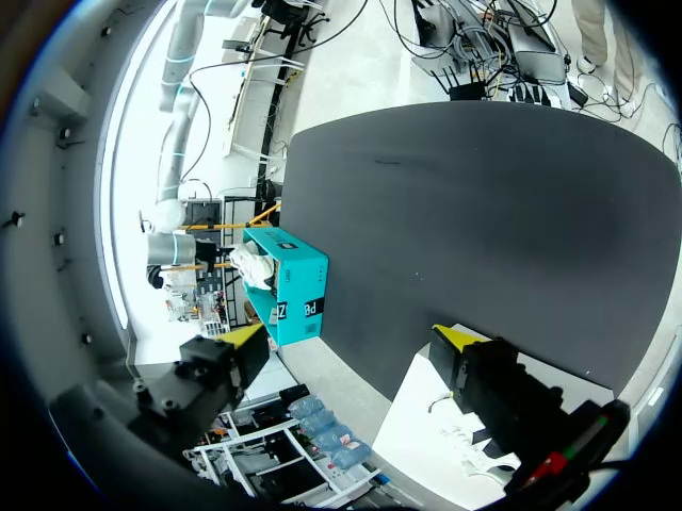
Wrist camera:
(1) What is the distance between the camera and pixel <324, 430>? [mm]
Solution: 1935 millimetres.
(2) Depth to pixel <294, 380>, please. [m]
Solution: 2.828 metres.
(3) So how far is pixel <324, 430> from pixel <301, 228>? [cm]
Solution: 243.2 centimetres.
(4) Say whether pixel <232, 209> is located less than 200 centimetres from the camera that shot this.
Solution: No.
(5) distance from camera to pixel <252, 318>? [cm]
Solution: 317.0 centimetres.
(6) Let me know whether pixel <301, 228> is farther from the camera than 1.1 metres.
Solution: No.
